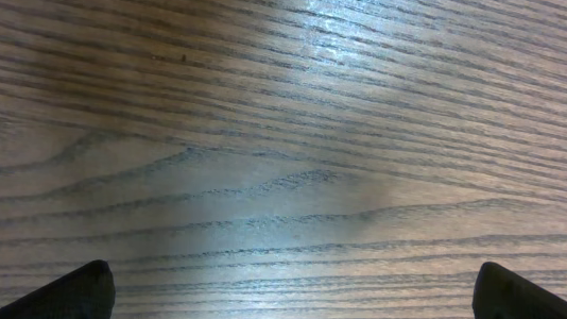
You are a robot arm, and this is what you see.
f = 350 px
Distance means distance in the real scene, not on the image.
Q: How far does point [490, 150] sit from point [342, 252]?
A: 7.3 centimetres
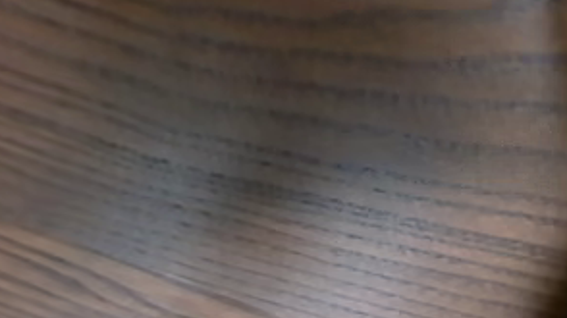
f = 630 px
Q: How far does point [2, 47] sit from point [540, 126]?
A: 13.6 centimetres
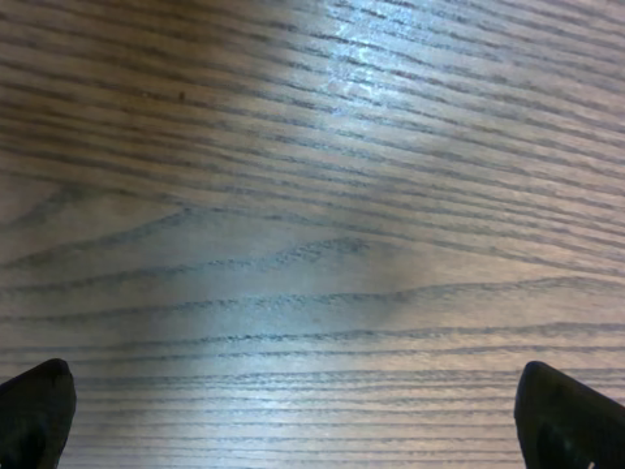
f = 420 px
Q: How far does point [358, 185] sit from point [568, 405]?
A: 7.3 centimetres
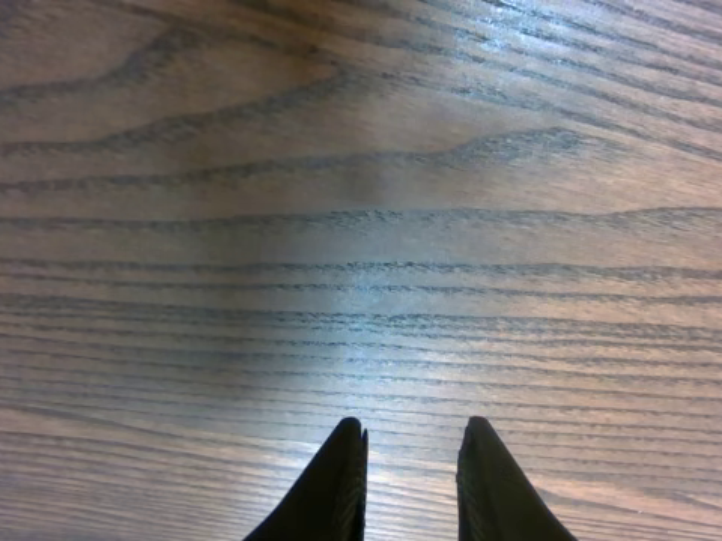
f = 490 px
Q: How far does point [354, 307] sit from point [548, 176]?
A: 6.0 centimetres
